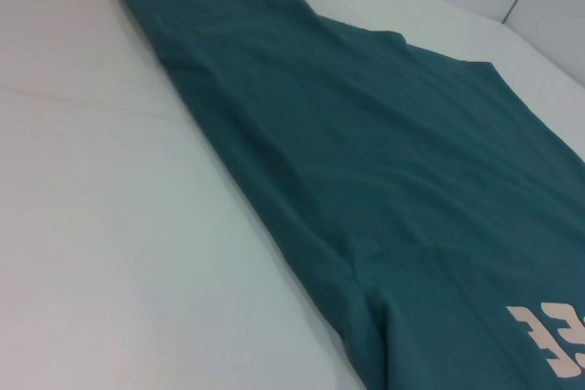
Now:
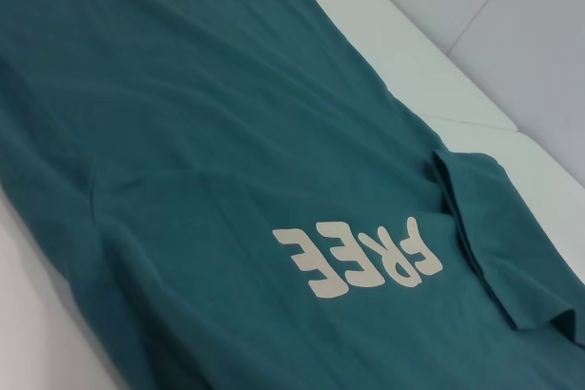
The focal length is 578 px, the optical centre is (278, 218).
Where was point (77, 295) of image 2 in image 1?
[352, 348]
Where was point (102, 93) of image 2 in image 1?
[344, 176]
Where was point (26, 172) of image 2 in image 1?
[301, 241]
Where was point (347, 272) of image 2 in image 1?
[577, 354]
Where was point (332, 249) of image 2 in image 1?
[559, 330]
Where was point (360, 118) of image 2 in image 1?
[568, 201]
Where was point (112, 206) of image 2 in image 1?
[368, 274]
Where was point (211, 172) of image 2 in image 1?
[441, 248]
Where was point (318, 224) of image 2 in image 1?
[542, 305]
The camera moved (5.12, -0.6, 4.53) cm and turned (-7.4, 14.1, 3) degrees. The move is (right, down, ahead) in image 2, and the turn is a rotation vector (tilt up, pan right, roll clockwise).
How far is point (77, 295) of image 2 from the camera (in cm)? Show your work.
In image 1: (352, 348)
Lens distortion: small
Without the rotation = (352, 348) rotated by (7.4, -14.1, -3) degrees = (213, 271)
Shift in x = 213 - 77 = 136 px
Pixels from centre = 213 - 278 = -65 px
Depth = (focal length × move right - pixels from centre × move ahead) / shift = (578 × 5.12 - (-65) × 4.53) / 136 = (2959.36 - (-294.45)) / 136 = 3253.81 / 136 = 23.9 cm
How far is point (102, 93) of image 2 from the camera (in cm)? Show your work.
In image 1: (344, 176)
Lens distortion: small
Without the rotation = (344, 176) rotated by (7.4, -14.1, -3) degrees = (196, 100)
Shift in x = 196 - 102 = 94 px
Pixels from centre = 196 - 278 = -82 px
Depth = (focal length × move right - pixels from centre × move ahead) / shift = (578 × 5.12 - (-82) × 4.53) / 94 = (2959.36 - (-371.46)) / 94 = 3330.82 / 94 = 35.4 cm
